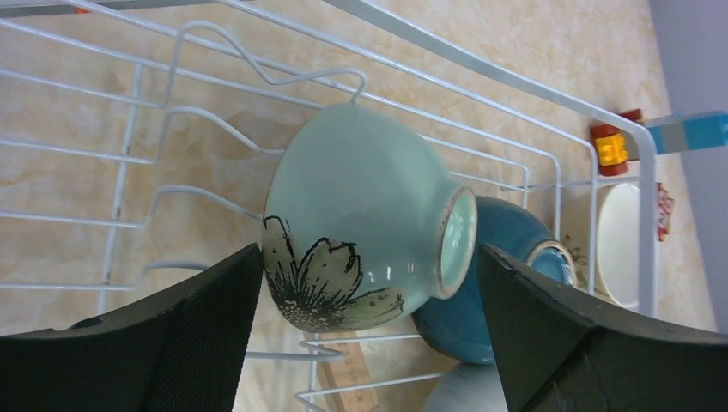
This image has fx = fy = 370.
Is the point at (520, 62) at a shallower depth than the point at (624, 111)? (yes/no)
Yes.
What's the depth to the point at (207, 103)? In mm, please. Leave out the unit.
219
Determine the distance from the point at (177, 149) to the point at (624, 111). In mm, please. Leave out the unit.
516
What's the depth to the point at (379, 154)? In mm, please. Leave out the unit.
142
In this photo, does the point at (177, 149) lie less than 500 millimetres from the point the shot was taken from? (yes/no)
Yes.
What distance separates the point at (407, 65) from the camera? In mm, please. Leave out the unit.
299
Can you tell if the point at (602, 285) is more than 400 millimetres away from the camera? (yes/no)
No.
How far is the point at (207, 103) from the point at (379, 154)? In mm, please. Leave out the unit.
133
